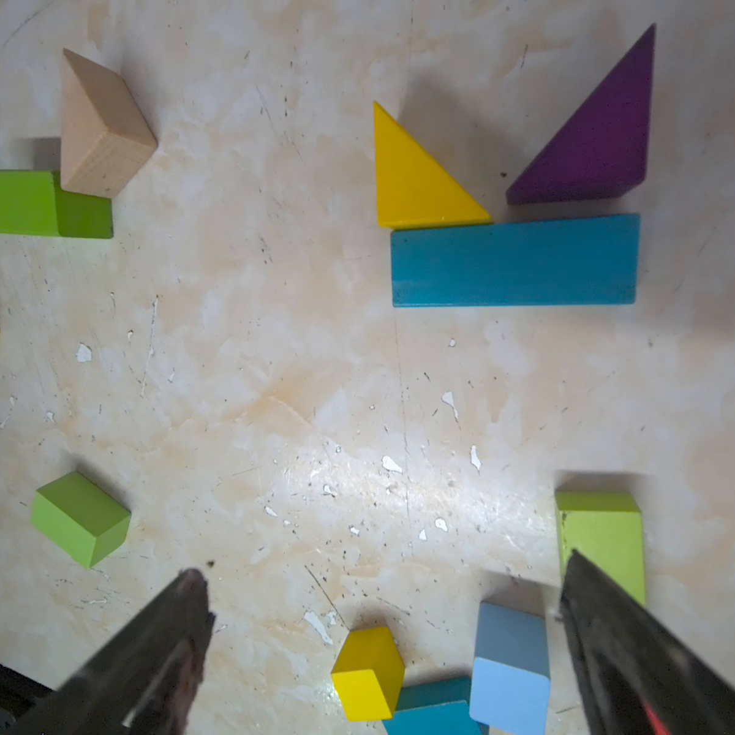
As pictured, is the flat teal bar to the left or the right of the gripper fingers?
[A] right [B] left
A

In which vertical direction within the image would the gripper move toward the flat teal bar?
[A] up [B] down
A

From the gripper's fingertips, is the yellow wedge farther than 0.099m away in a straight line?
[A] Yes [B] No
A

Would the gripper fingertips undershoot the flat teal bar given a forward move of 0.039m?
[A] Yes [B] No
A

